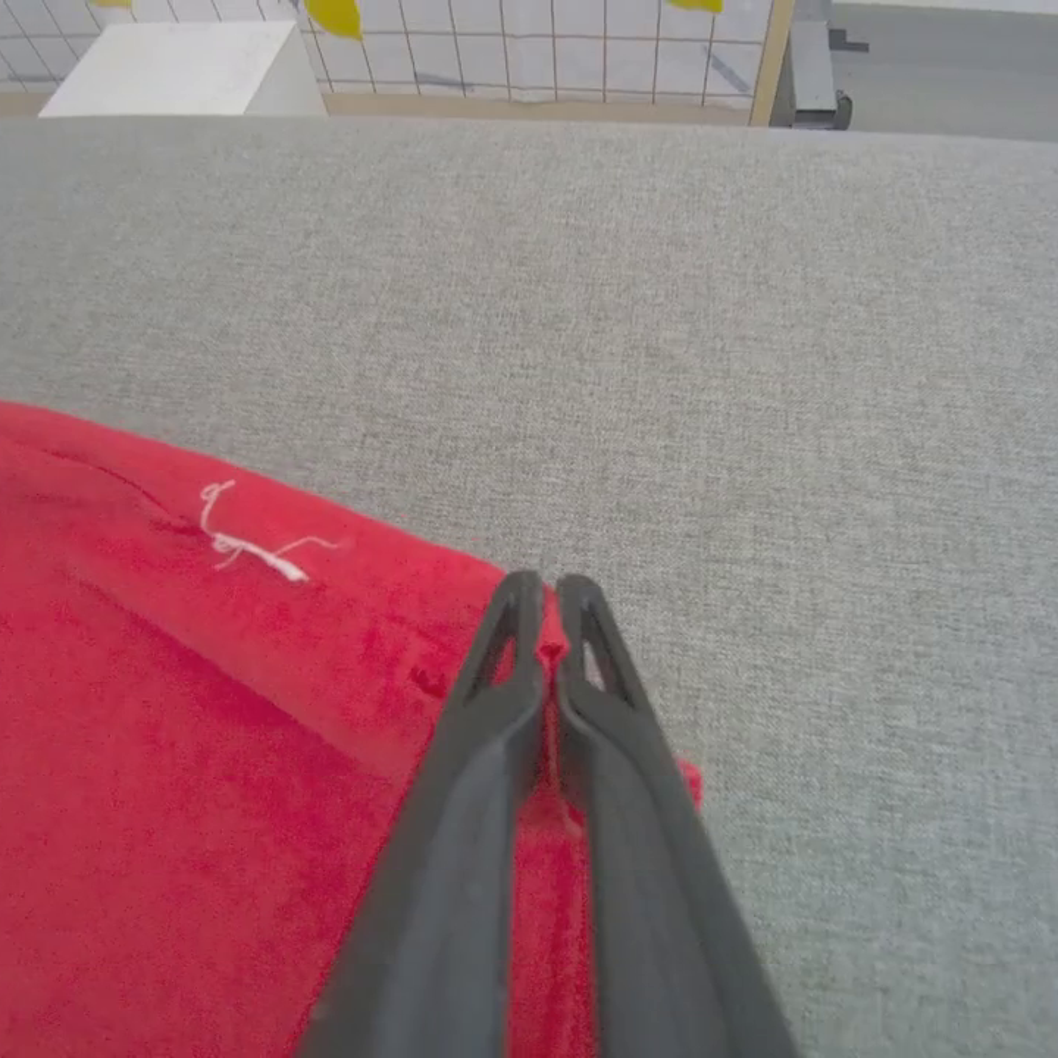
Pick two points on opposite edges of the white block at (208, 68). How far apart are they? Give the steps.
Real size ~ 24.1 cm
Opposite edges: (73, 70), (310, 68)
Apparent size = sqrt((310 - 73)**2 + (70 - 68)**2) = 237 px
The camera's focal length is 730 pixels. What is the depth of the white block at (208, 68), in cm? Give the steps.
Depth = focal length * real size / apparent size = 730 * 24.1 / 237 = 74.2 cm
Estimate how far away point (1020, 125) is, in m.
0.80
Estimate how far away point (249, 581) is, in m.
0.17
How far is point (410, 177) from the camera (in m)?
0.26
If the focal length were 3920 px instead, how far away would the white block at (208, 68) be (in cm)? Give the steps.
Depth = focal length * real size / apparent size = 3920 * 24.1 / 237 = 398.6 cm
